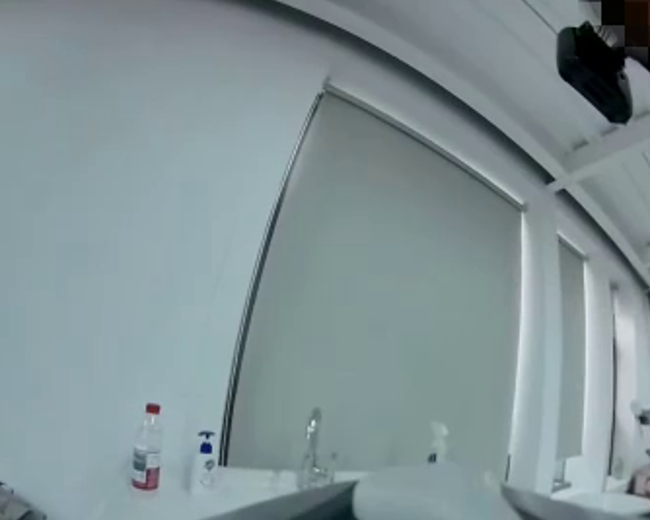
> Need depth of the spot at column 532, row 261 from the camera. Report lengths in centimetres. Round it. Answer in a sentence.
From the viewpoint of this photo, the spot at column 532, row 261 is 162 centimetres away.
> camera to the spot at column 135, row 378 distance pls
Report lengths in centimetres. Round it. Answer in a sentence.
The z-distance from the camera to the spot at column 135, row 378 is 74 centimetres.
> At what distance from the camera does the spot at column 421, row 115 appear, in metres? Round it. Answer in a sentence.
The camera is separated from the spot at column 421, row 115 by 1.55 metres.
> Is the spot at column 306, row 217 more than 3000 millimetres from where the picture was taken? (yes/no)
No
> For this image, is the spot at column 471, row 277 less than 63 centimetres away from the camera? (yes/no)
No
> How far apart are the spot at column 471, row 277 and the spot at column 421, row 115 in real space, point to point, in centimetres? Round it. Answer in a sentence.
As the crow flies, the spot at column 471, row 277 to the spot at column 421, row 115 is 94 centimetres.
